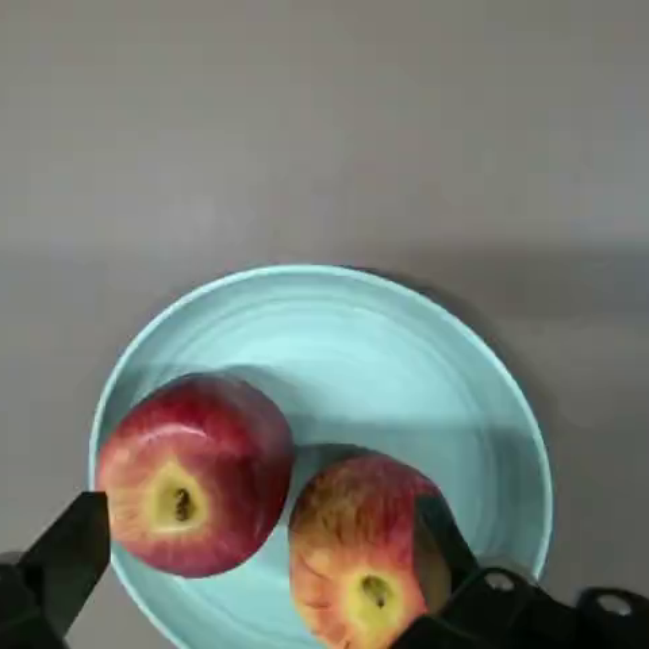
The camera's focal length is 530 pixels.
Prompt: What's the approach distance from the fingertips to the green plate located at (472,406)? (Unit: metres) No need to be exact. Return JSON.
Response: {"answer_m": 0.07}

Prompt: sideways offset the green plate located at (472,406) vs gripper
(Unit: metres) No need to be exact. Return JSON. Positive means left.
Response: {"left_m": -0.08}

